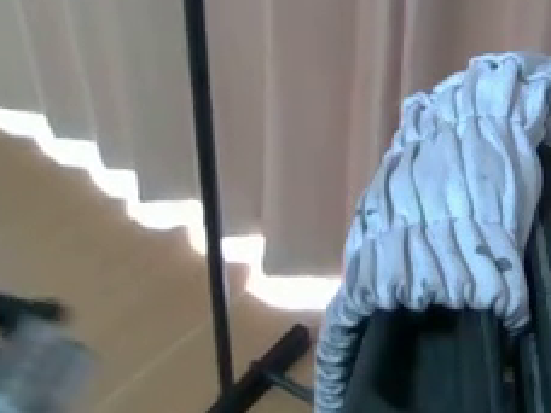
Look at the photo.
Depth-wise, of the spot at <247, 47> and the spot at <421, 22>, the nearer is the spot at <421, 22>.
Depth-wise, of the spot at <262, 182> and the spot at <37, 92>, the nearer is the spot at <262, 182>.
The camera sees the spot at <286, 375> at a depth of 1.34 m.
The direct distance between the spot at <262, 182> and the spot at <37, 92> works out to 0.56 m.
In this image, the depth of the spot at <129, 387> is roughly 1.39 m.
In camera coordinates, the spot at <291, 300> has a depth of 1.46 m.
